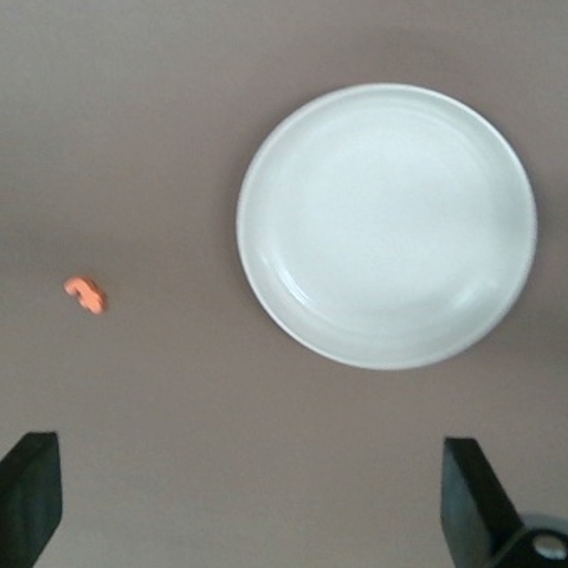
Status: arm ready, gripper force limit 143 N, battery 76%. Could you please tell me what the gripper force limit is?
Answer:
The gripper force limit is 143 N.
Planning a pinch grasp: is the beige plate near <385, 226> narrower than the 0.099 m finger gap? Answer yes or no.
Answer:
No.
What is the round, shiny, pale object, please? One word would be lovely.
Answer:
Plate
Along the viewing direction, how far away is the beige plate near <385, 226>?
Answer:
Its depth is about 0.460 m.
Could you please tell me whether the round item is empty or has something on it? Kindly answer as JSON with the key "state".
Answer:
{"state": "empty"}
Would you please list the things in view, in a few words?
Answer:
Plate, small orange object, black gripper fingers
